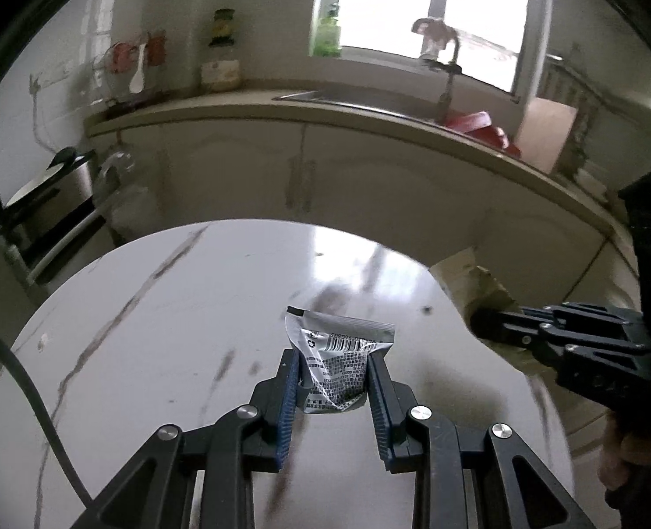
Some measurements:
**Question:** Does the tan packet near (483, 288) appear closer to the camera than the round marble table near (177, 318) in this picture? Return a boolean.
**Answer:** true

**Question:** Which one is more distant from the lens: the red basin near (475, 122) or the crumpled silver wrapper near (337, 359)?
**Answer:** the red basin

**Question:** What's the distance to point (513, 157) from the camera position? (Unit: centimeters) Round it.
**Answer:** 57 centimeters

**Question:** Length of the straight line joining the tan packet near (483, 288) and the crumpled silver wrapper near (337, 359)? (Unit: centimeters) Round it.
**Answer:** 10 centimeters

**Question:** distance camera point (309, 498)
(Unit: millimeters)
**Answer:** 127 millimeters

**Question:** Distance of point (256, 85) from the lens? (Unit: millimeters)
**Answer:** 971 millimeters

